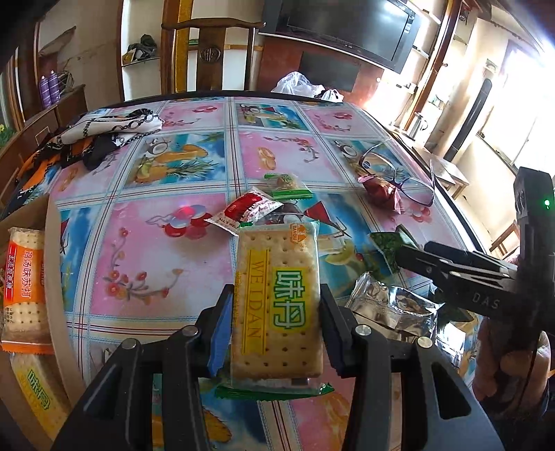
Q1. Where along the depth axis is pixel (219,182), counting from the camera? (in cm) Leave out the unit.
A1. 22.2

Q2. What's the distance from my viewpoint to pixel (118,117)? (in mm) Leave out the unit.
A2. 236

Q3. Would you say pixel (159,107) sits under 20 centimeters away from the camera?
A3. no

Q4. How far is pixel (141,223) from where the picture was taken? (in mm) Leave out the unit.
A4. 174

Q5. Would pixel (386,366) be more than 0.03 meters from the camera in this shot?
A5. yes

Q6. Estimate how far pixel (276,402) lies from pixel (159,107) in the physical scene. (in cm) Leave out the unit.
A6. 50.8

